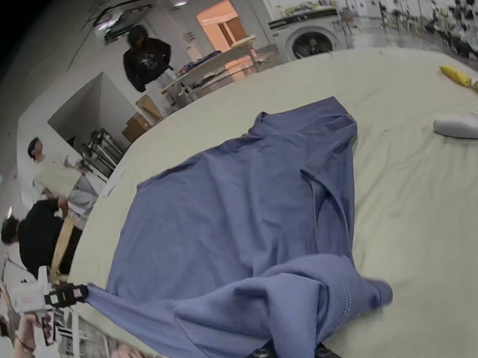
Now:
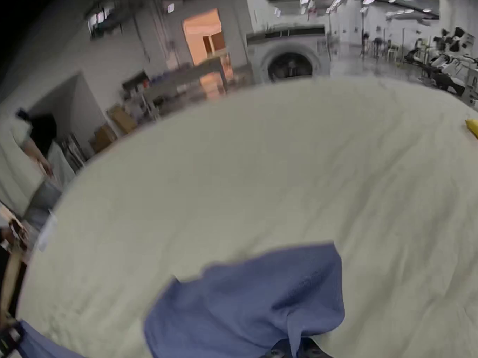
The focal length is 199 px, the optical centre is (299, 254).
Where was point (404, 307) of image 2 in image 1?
[377, 131]
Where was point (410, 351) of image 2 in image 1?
[382, 143]
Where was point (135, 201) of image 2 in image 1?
[222, 125]
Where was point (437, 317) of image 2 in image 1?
[395, 134]
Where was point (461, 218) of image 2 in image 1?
[415, 106]
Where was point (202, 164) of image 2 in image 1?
[268, 102]
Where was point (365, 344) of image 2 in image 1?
[359, 141]
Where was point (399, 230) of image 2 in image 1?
[376, 110]
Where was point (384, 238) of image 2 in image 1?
[368, 113]
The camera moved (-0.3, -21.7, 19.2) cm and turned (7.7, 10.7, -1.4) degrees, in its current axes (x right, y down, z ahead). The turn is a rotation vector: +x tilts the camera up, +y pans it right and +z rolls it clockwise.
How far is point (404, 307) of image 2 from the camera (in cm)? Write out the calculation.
Match in image 1: (377, 131)
Lens distortion: too large to triangulate
Estimated depth ≈ 14.8 cm
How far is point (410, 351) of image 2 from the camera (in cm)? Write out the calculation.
Match in image 1: (382, 143)
Lens distortion: too large to triangulate
Estimated depth ≈ 13.0 cm
